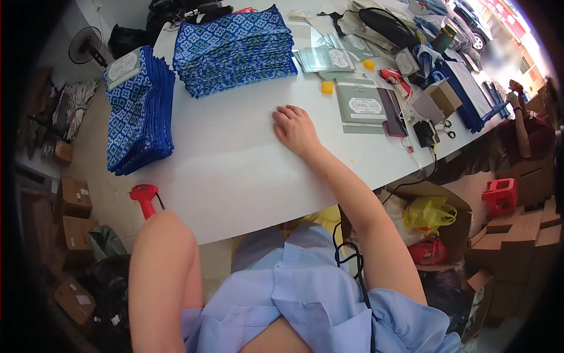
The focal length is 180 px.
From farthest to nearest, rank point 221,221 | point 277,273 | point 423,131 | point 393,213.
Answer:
1. point 393,213
2. point 423,131
3. point 221,221
4. point 277,273

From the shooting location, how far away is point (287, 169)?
1.303 ft

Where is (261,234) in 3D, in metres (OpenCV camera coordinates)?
(-0.091, 0.194, 0.539)

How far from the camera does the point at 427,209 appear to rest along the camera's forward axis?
85.0cm

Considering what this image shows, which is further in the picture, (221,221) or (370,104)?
(370,104)

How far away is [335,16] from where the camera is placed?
0.550 m

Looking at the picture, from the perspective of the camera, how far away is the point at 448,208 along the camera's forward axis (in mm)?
746

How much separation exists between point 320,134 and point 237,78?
0.277 meters

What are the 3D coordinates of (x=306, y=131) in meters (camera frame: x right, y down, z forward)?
(0.037, -0.087, 0.389)

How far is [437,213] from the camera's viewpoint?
2.668ft

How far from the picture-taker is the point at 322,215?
1.805ft

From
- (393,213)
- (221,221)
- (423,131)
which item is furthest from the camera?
(393,213)

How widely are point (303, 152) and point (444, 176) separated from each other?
1.483 metres

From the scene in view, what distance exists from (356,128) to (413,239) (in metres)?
0.948

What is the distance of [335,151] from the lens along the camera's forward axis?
16.97 inches

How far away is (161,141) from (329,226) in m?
0.522

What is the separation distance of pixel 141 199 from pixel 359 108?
24.79 inches

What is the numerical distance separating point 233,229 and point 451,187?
1569mm

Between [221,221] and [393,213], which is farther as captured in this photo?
[393,213]

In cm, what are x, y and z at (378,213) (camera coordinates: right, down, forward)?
(15.4, 7.2, 28.4)

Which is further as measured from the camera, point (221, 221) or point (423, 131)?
point (423, 131)

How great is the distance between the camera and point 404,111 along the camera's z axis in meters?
0.459

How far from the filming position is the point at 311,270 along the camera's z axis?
0.239 meters
